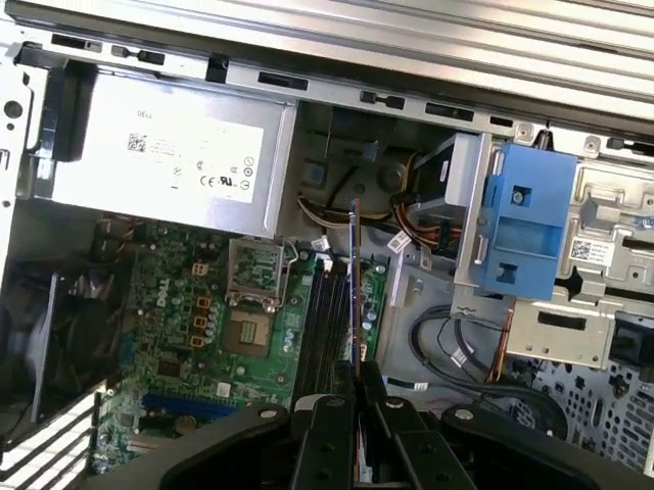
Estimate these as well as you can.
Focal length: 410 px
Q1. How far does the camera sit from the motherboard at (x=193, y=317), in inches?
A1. 15 inches

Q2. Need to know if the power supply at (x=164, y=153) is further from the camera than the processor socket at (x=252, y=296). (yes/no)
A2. no

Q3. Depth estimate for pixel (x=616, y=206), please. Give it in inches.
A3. 9 inches

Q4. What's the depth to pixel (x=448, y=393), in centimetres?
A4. 39 centimetres

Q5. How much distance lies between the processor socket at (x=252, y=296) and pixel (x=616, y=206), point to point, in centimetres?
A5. 28 centimetres

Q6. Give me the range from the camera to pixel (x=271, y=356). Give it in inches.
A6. 15 inches

